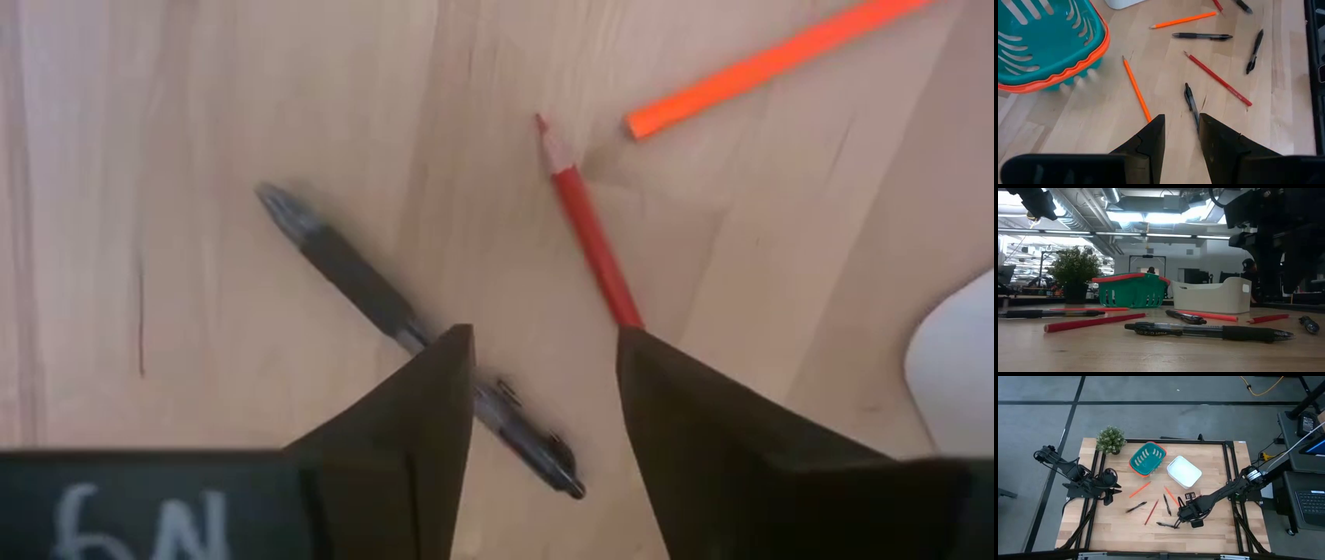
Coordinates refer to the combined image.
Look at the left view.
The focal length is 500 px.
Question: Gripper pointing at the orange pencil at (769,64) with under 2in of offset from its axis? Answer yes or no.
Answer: no

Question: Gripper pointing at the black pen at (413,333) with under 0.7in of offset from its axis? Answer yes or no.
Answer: no

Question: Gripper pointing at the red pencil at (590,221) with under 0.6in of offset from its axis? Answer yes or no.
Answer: no

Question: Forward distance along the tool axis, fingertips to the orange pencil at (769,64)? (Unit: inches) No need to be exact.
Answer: about 2in

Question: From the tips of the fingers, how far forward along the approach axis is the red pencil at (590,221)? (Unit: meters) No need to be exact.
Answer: about 0.04m

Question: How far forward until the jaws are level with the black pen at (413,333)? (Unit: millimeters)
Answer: about 34mm

